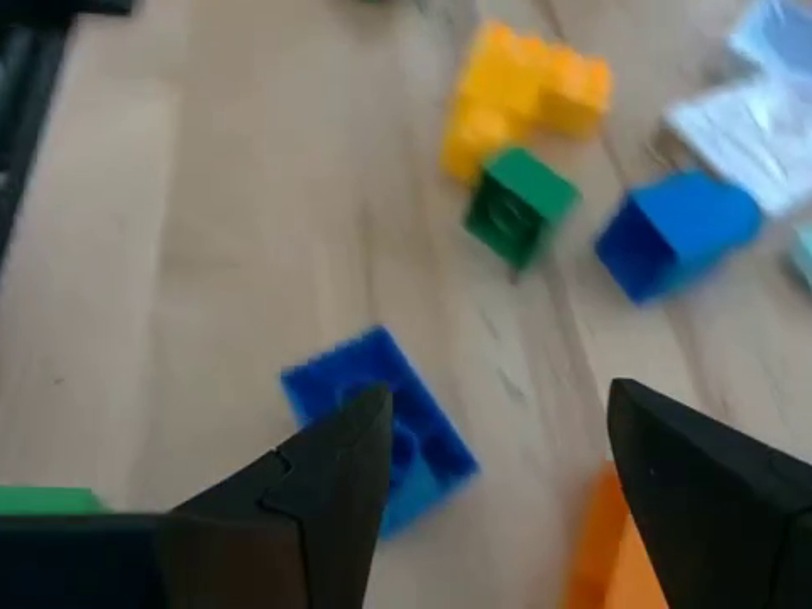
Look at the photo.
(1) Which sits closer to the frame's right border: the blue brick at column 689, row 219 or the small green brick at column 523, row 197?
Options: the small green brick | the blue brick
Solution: the blue brick
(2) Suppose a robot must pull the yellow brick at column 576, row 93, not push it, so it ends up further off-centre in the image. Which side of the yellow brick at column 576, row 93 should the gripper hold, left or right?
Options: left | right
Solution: right
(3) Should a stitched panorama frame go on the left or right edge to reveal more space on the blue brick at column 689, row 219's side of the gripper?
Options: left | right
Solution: right
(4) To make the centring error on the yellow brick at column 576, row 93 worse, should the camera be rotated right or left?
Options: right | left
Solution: left
